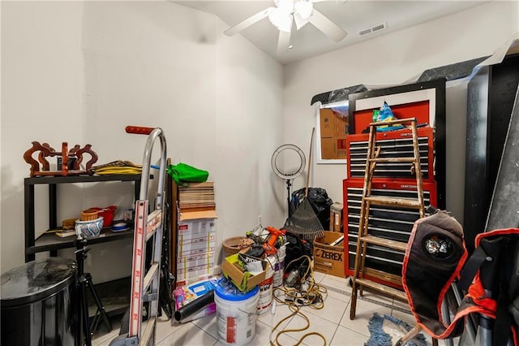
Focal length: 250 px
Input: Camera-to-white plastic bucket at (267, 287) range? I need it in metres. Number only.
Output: 1.57
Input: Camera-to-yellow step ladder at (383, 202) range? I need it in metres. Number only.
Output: 1.53
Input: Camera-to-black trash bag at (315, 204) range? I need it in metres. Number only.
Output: 2.36
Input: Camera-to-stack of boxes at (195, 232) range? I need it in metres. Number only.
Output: 1.71
